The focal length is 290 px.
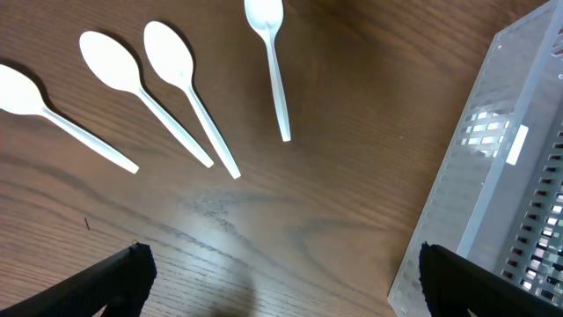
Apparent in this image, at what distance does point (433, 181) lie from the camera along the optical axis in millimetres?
311

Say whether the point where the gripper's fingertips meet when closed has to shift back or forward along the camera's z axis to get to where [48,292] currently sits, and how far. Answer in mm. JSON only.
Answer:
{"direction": "back", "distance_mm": 34}

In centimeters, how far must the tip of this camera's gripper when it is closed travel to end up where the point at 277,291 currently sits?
23.1

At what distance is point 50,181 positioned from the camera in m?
0.279

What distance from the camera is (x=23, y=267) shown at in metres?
0.279

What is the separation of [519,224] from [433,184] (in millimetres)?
105

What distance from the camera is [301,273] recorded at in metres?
0.302

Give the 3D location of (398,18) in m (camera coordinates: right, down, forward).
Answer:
(0.123, -0.149, 0.302)

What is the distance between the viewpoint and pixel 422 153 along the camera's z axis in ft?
1.013

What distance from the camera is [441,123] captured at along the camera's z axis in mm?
310

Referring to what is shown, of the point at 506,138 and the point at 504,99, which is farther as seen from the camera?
the point at 504,99

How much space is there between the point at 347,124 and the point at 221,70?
0.462 feet

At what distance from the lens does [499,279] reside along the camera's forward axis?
0.068 m

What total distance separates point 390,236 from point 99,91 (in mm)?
334

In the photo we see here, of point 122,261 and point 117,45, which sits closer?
point 122,261

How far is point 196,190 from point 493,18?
370mm

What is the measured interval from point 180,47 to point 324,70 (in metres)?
0.145

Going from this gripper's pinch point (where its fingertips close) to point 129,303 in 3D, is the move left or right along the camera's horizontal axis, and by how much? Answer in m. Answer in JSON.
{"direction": "left", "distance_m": 0.045}

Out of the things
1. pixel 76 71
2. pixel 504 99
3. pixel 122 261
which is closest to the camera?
pixel 122 261

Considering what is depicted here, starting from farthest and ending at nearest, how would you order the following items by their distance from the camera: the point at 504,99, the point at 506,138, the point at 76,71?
the point at 76,71
the point at 504,99
the point at 506,138

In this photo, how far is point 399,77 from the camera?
304mm

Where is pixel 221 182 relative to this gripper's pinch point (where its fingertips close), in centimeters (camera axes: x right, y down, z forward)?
(-6.3, -1.0, 19.7)

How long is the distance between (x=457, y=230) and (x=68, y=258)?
36.7cm

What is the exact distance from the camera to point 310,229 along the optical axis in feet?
0.987

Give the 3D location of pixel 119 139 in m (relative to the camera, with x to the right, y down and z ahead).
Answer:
(-0.164, -0.019, 0.282)

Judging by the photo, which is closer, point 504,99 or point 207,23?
point 504,99

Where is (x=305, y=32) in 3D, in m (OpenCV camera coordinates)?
(0.023, -0.131, 0.294)
